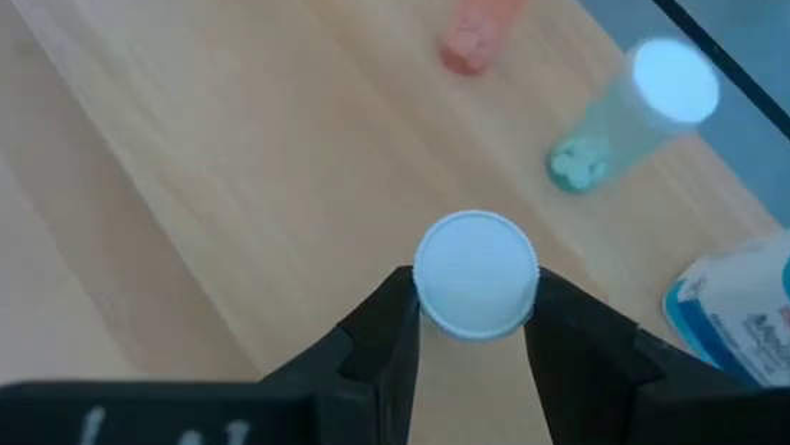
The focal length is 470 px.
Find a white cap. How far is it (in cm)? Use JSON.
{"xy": [477, 267], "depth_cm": 9.6}
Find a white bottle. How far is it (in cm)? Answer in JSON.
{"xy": [774, 304], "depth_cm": 12.7}
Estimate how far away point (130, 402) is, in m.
0.034
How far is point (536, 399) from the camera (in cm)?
15.5
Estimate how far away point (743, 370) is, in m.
0.147
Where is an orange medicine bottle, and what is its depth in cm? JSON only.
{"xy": [474, 42], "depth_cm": 17.5}
